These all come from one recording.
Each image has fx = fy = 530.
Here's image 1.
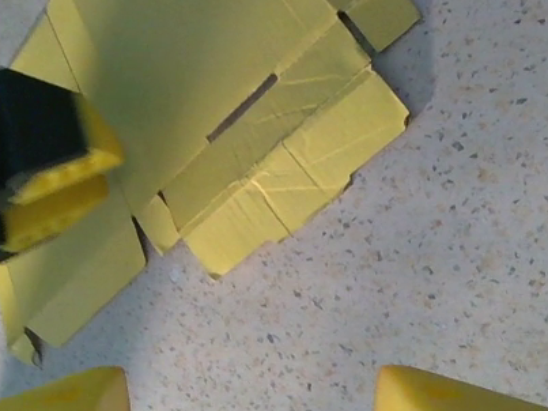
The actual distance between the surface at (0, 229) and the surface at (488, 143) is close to 8.9 inches.
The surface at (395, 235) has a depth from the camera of 9.1 inches.
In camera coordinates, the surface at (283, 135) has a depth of 10.1 inches.
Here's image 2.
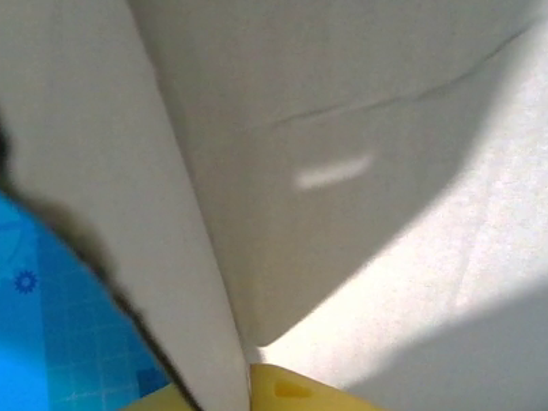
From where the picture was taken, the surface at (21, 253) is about 26.6 inches away.
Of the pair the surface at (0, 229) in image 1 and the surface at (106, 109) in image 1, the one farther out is the surface at (106, 109) in image 1.
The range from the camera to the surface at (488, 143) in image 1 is 8.4 inches.
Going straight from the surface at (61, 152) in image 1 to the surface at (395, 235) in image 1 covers 5.9 inches.
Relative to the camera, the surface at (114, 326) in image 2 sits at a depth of 25.7 inches.
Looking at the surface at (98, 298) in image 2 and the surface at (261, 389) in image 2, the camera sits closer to the surface at (261, 389) in image 2.
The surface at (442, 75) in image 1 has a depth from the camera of 8.9 inches.
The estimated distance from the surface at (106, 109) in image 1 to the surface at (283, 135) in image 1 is 5.4 inches.
